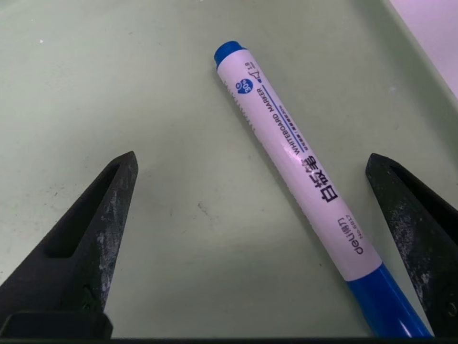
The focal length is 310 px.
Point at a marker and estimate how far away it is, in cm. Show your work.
Location: (294, 162)
Opposite edges: (300, 207), (333, 186)
Apparent span = √((333 - 300)² + (207 - 186)²) = 39 px
Physical span ≈ 1.5 cm
Depth = focal length × physical span / apparent span = 310 × 1.5 / 39 = 11.9 cm
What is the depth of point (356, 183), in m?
0.13
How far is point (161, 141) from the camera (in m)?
0.14
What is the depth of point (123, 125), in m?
0.15
